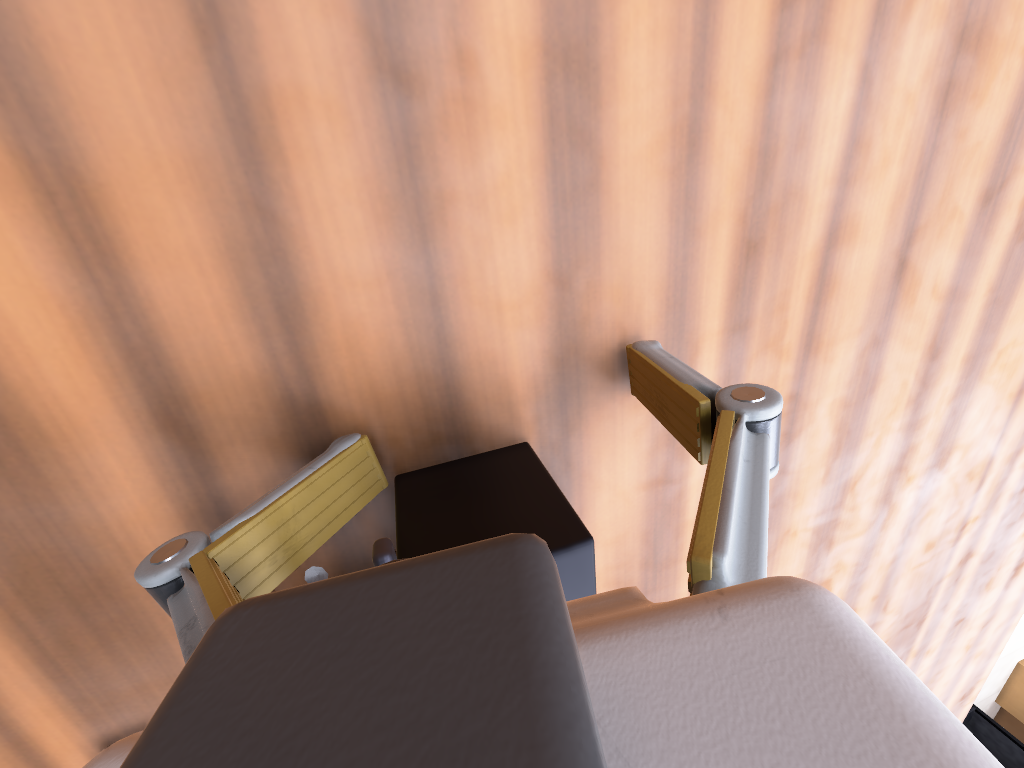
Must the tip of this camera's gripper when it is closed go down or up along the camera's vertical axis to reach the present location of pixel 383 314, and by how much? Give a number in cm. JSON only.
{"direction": "up", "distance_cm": 3.7}

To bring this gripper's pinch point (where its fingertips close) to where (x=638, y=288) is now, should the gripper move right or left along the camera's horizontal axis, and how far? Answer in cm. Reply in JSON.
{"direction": "right", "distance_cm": 6.7}

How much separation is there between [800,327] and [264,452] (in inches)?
9.99

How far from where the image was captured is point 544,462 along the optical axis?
185 millimetres

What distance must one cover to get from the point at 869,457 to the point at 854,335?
0.10 m

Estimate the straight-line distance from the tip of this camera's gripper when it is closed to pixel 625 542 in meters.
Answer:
0.12

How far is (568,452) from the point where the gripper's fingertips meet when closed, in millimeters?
47

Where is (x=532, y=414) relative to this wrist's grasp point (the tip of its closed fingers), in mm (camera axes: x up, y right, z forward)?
(-2, 22, 2)

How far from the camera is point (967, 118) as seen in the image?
18.7 cm

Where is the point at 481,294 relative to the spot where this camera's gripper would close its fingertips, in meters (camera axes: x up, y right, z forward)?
(0.046, 0.001, -0.022)

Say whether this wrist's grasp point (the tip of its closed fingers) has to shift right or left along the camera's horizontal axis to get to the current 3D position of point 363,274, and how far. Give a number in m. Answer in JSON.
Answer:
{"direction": "left", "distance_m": 0.039}

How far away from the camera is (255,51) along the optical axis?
0.11 m

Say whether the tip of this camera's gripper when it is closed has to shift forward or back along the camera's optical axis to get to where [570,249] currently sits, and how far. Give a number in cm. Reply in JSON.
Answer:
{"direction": "back", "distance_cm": 1.8}

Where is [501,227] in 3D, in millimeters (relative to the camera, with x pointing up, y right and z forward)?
(57, -4, 143)

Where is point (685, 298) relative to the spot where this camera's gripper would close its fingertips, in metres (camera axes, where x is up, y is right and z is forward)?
(0.050, 0.091, 0.005)

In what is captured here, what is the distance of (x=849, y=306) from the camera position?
0.21m

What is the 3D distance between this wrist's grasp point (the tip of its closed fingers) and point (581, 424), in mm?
47

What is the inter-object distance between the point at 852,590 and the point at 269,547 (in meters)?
0.42

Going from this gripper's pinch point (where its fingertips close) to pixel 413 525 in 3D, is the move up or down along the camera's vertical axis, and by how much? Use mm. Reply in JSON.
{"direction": "down", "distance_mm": 37}

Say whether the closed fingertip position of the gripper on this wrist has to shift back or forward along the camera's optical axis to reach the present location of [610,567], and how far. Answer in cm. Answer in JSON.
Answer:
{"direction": "forward", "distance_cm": 5.2}
